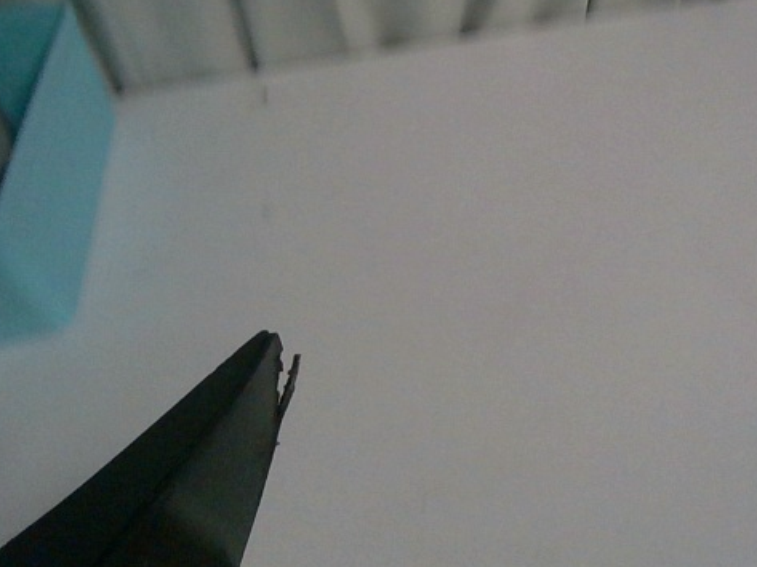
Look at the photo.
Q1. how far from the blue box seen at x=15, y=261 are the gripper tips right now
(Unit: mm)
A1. approx. 345 millimetres

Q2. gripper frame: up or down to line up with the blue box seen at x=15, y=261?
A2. down

